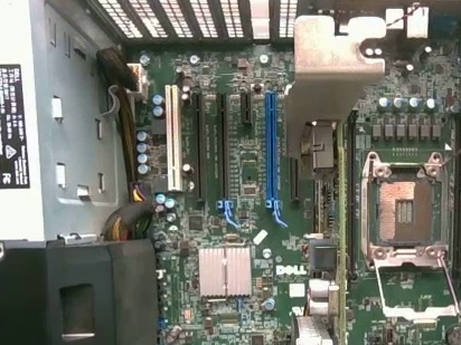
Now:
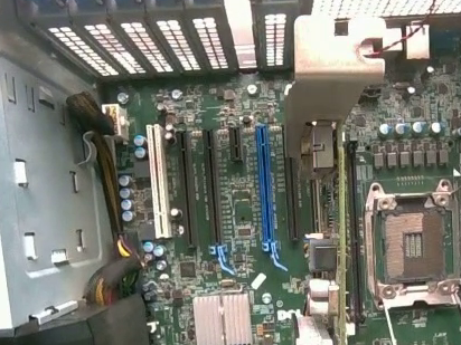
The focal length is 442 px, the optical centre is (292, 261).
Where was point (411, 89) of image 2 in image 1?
[409, 67]
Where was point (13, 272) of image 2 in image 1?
[47, 194]
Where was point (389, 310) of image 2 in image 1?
[380, 270]
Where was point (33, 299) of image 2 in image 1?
[61, 222]
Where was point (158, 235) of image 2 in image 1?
[170, 187]
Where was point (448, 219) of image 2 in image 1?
[438, 189]
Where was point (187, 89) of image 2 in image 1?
[204, 56]
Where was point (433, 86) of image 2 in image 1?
[430, 66]
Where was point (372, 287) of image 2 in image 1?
[364, 248]
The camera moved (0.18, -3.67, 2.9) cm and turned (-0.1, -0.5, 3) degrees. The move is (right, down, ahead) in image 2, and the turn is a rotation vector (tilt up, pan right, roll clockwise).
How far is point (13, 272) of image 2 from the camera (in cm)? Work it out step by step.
In image 1: (47, 194)
Lens distortion: small
Corrected for the turn = (47, 194) rotated by (0.1, 0.5, -3) degrees = (49, 206)
Shift in y = 206 − 272 = -66 px
Pixels from centre = 206 − 261 = -55 px
Depth = (focal length × move down − pixels from centre × move ahead) / shift = (442 × (-3.67) − (-55) × 2.9) / (-66) = (-1622.14 − (-159.5)) / (-66) = -1462.64 / (-66) = 22.2 cm
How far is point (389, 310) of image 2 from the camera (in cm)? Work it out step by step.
In image 1: (380, 270)
Lens distortion: small
Corrected for the turn = (380, 270) rotated by (0.1, 0.5, -3) degrees = (384, 265)
Shift in y = 265 − 310 = -45 px
Pixels from centre = 265 − 261 = 4 px
Depth = (focal length × move down − pixels from centre × move ahead) / shift = (442 × (-3.67) − 4 × 2.9) / (-45) = (-1622.14 − 11.6) / (-45) = -1633.74 / (-45) = 36.3 cm
